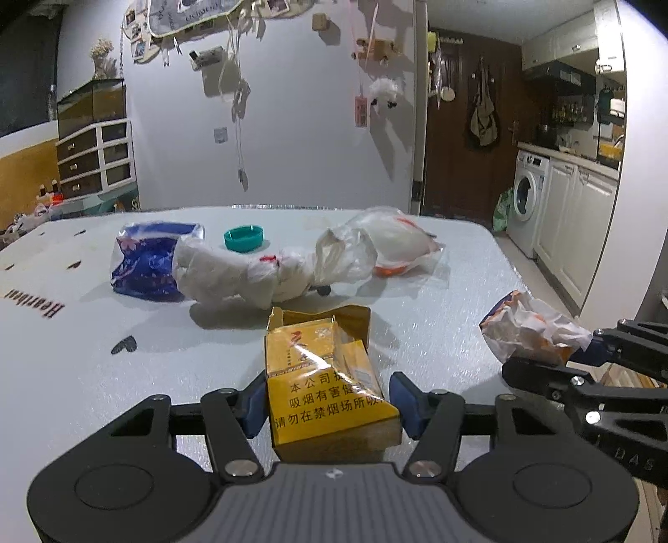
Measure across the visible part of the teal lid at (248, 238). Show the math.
Actual size ≈ 4.8 cm
Edge pixels: (224, 242), (263, 236)
Size in pixels = √((263 - 224)² + (242 - 236)²) = 39 px
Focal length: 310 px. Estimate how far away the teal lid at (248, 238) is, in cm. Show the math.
Distance = focal length · actual size / size in pixels = 310 · 4.8 / 39 = 38.2 cm
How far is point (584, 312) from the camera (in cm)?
130.4
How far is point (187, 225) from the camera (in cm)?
29.1
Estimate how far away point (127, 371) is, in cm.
19.0
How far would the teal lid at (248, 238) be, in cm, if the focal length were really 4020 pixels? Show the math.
Distance = focal length · actual size / size in pixels = 4020 · 4.8 / 39 = 494.8 cm
